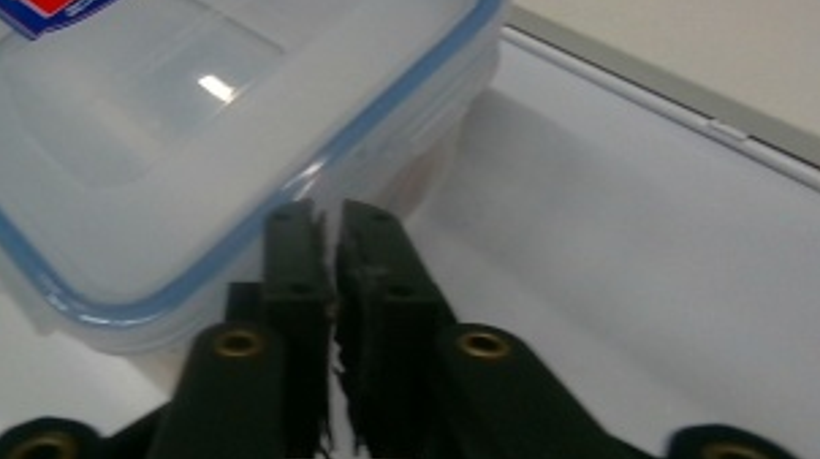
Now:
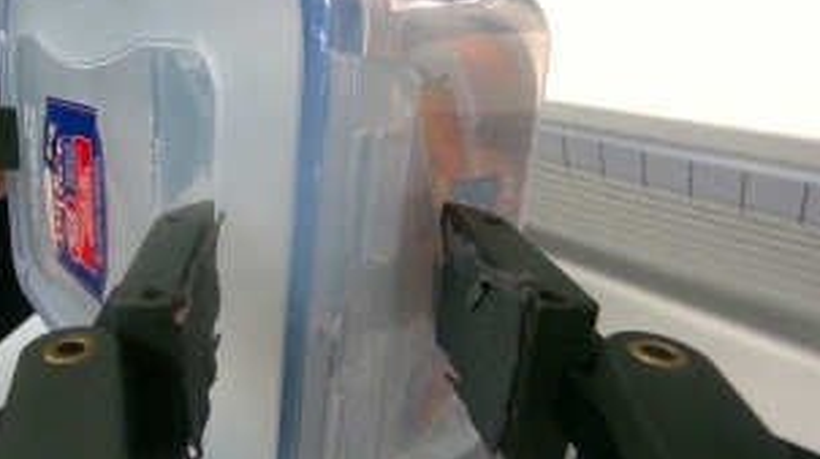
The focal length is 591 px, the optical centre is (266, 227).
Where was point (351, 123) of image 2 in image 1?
moved
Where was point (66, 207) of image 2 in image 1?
moved
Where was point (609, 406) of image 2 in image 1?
on the gripper
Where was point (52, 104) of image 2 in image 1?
moved
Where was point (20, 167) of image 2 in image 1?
moved
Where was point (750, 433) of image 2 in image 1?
on the gripper
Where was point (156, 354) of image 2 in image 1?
on the gripper
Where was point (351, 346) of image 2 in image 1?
moved
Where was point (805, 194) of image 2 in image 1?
out of view
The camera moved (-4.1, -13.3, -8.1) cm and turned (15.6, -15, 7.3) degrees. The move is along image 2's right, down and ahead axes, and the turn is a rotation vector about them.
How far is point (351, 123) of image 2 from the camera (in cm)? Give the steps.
Same point in image 1: it moved, so can't triangulate
Depth ≈ 8.2 cm
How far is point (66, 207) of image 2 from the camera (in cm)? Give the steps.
Same point in image 1: it moved, so can't triangulate
Depth ≈ 20.7 cm
